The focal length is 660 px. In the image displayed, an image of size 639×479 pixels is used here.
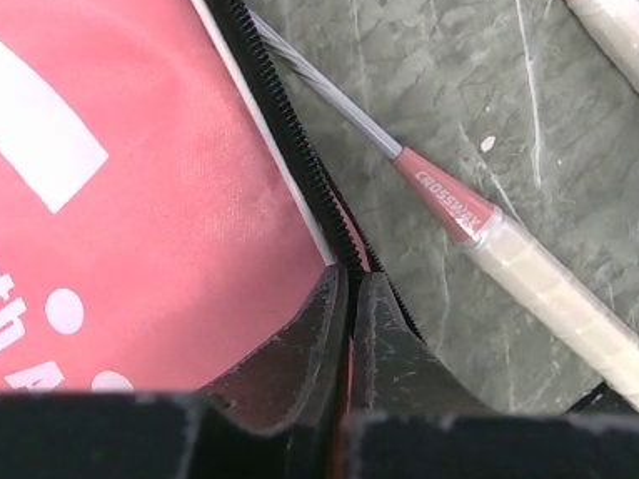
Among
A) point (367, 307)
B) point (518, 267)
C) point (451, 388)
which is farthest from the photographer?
point (518, 267)

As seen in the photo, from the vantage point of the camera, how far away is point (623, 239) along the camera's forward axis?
12.04 inches

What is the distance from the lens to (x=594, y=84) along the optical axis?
292 millimetres

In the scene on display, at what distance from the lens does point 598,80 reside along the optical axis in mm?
292

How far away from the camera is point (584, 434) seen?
3.3cm

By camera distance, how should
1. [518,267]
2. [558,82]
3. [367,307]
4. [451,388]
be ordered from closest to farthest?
[451,388] < [367,307] < [518,267] < [558,82]

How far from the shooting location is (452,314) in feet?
0.957

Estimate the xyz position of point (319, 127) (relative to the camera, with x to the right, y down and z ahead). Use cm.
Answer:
(0.0, -4.6, 26.9)

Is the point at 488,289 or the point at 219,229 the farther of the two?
the point at 488,289

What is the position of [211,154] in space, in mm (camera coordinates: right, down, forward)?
(-31, -25, 191)

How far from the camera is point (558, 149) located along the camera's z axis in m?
0.292

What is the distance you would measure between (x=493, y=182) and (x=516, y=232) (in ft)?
0.106

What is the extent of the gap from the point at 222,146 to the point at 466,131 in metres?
0.132

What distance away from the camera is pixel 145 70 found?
0.188 m

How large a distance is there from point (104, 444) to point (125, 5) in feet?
0.570

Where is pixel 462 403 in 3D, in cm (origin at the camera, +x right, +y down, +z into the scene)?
(1.7, 2.0, 7.8)

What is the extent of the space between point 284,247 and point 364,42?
118mm

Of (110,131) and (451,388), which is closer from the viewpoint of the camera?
(451,388)

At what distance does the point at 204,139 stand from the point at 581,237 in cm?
19.4

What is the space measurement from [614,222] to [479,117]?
88 mm

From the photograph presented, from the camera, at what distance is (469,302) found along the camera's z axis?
29.3cm

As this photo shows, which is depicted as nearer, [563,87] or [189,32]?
[189,32]

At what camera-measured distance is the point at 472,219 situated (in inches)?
10.19
